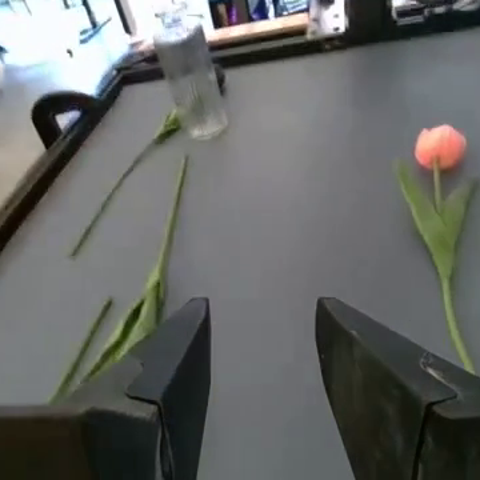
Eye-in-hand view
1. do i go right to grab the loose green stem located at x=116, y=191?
no
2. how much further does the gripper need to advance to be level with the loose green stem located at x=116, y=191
13.6 in along the approach axis.
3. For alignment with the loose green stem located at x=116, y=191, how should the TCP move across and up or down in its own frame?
The gripper should go 4.8 in to the left and 1.8 in down.
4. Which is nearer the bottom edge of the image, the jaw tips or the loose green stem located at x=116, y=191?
The jaw tips are closer to the bottom edge than the loose green stem located at x=116, y=191.
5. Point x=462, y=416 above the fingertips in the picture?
No.
